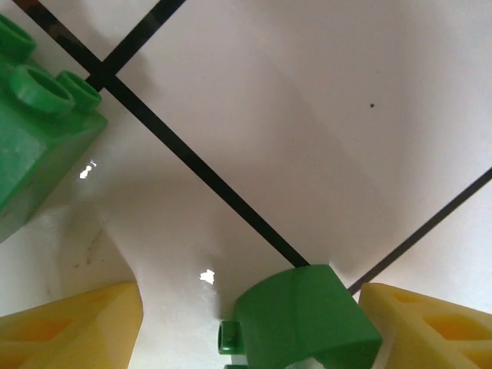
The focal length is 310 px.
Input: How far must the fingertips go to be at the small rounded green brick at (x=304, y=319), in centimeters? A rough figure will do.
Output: 2 centimeters
